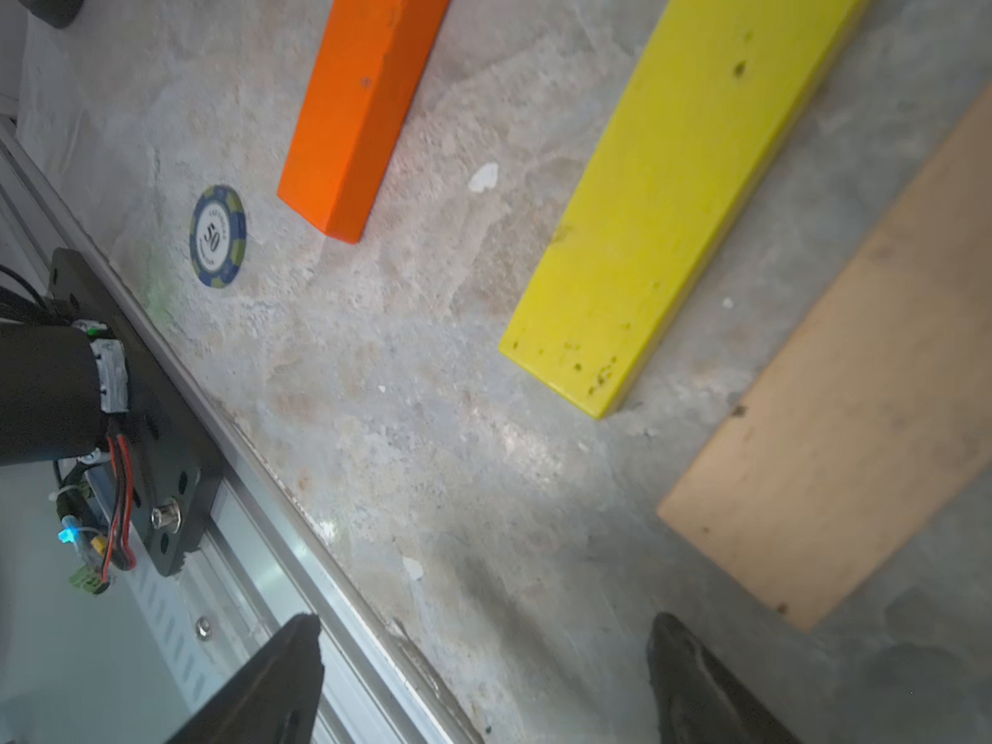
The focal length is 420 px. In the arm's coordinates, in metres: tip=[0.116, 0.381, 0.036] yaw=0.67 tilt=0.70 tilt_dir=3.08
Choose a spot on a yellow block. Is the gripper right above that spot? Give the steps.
Yellow block: pixel (736, 60)
Going straight down, the gripper lands at: (526, 591)
Error right in the picture ≈ 0.047 m
Error up in the picture ≈ 0.106 m
Picture right, in the arm's axes = (cos(yaw), sin(yaw)) = (cos(0.67), sin(0.67)) = (0.784, 0.621)
Picture up, in the arm's axes = (-sin(yaw), cos(yaw)) = (-0.621, 0.784)
Move = error right * picture right + error up * picture up = 0.047 * (0.784, 0.621) + 0.106 * (-0.621, 0.784) = (-0.029, 0.112) m
New position = tip + move = (0.116, 0.381) + (-0.029, 0.112) = (0.087, 0.493) m
Length of the move = sqrt((-0.029)^2 + 0.112^2) = 0.116 m
Lined up (within 0.02 m)? 0.116 >= 0.02, so no
